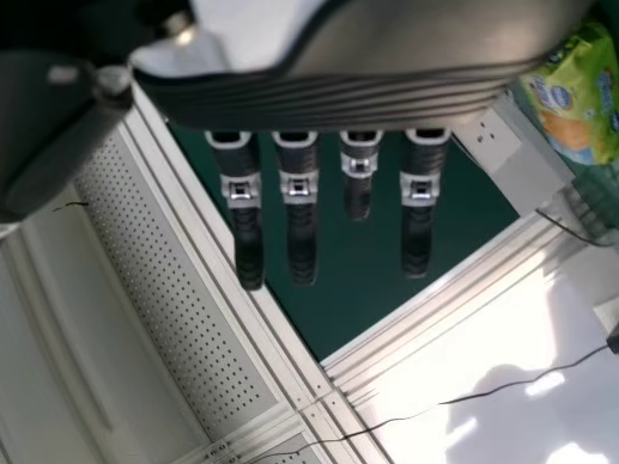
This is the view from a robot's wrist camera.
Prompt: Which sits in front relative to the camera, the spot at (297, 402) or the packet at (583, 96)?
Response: packet at (583, 96)

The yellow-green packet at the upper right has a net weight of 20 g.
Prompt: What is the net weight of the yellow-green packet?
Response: The yellow-green packet has a net weight of 20 g.

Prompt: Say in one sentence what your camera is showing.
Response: It shows the dark jointed fingers of a robot hand above a dark green surface with pale metal framing, with a yellow-green packet at the upper right.

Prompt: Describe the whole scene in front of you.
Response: A grey robot hand reaches down from the top of the view, with four black and silver fingers hanging over a dark green surface. Pale metal rails and a panel full of small holes run diagonally on the left, and a bright white area with a thin dark wire crossing it lies at the lower right. A shiny yellow-green packet is at the upper right.

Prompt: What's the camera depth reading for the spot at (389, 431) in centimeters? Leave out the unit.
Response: 79.1

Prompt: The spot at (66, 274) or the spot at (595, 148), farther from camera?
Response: spot at (66, 274)

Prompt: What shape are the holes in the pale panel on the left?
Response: Small and round

